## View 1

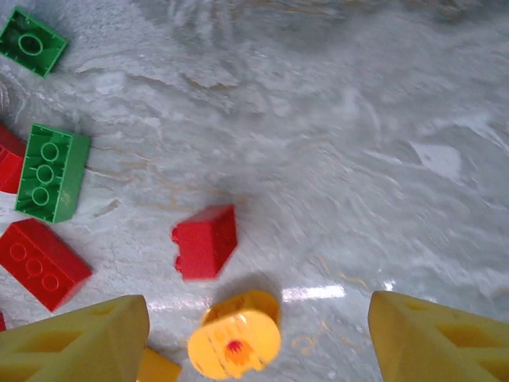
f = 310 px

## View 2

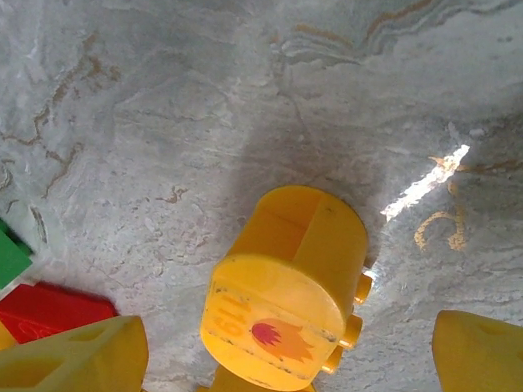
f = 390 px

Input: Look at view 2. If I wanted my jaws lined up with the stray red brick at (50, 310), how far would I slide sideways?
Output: Left 0.122 m.
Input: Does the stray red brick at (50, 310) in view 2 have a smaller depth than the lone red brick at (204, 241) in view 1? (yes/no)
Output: No.
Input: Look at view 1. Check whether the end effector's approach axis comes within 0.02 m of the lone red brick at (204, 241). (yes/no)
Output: No.
